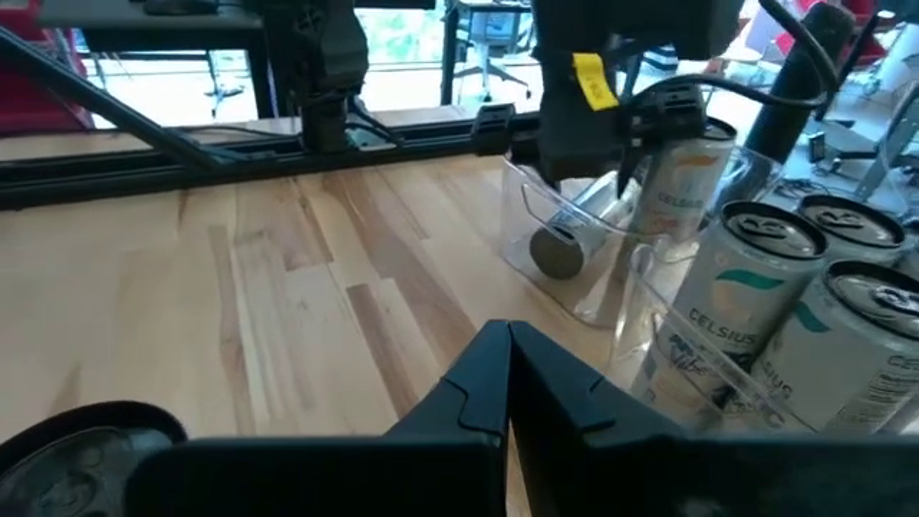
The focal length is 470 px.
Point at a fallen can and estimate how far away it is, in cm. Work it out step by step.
Position in the image: (566, 246)
Opposite edges: (568, 206), (605, 244)
Size in pixels = √((605 - 568)² + (244 - 206)²) = 53 px
True size ≈ 4.2 cm
Distance from the camera = focal length · true size / size in pixels = 470 · 4.2 / 53 = 37.2 cm
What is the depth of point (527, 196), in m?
0.42
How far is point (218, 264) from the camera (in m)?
0.42
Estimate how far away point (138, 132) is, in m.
0.47
